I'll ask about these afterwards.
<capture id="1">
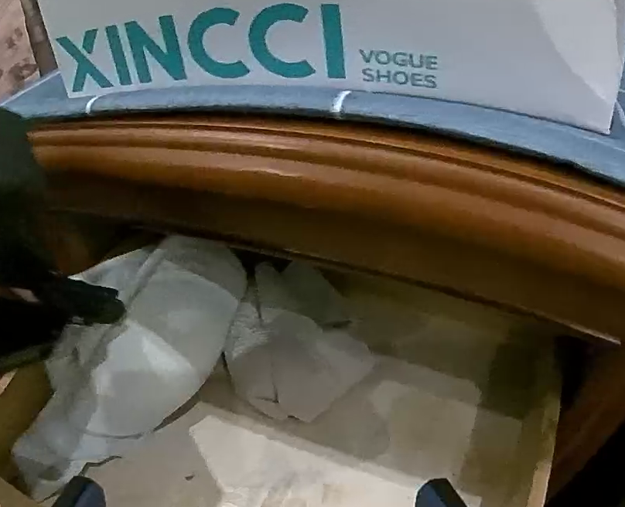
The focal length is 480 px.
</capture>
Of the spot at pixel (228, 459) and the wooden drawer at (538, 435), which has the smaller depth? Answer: The wooden drawer at (538, 435)
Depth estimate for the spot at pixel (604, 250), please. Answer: 0.146 m
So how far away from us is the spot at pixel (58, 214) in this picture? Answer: 0.329 m
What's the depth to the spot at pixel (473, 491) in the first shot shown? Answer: 0.275 m
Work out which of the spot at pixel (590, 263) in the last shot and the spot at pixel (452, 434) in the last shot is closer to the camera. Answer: The spot at pixel (590, 263) in the last shot
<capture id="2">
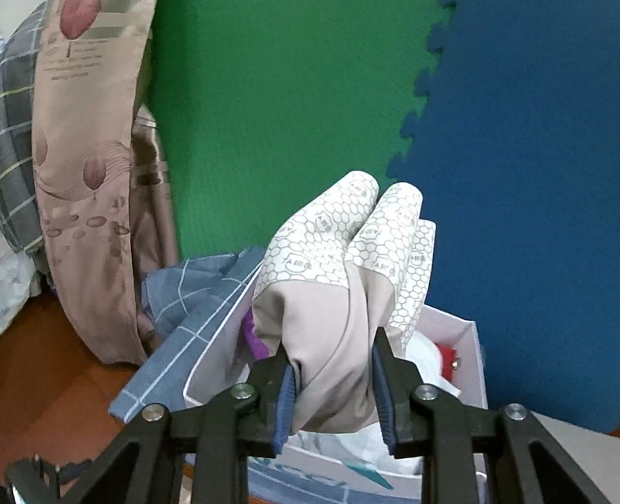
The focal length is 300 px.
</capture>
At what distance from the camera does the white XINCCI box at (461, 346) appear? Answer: 0.366 m
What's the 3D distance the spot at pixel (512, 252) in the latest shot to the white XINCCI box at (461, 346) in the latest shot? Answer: 0.165 m
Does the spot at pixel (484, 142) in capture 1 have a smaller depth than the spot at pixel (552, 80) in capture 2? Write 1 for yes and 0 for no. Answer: 1
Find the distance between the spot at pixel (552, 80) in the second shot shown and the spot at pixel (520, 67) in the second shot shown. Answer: 0.047 m
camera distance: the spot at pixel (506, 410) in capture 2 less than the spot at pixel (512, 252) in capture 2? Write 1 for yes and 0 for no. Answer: 1
